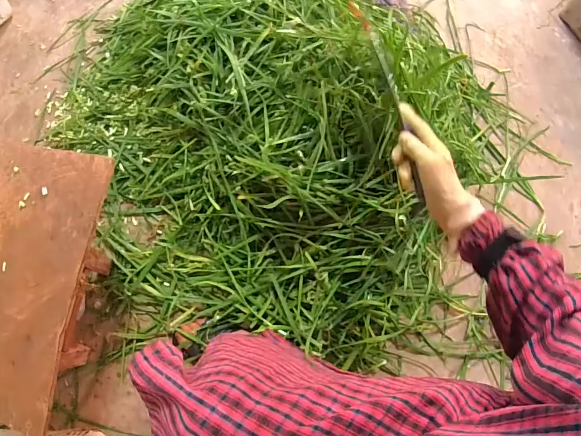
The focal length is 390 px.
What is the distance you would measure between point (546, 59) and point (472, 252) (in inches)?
54.78

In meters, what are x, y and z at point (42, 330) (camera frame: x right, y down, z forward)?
(-0.344, 0.152, 0.443)

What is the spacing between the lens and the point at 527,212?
931 mm

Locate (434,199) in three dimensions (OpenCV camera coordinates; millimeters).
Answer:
(172, -24, 442)

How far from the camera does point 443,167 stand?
17.51 inches

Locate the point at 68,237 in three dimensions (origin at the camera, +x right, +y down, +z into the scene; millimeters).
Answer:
(-313, 24, 486)

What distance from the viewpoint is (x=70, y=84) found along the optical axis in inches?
32.22

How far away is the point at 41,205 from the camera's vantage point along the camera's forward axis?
0.484 m

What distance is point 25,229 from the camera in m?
0.477

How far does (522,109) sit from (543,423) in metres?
1.147

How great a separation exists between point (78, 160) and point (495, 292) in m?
0.583

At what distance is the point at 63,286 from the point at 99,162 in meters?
0.185

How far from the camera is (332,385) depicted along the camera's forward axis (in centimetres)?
33.0

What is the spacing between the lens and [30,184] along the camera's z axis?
1.596ft

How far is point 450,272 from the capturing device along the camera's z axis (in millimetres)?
836

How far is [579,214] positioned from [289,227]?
1008 mm

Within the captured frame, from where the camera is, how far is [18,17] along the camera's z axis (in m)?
0.887

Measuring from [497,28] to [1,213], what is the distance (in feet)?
5.130
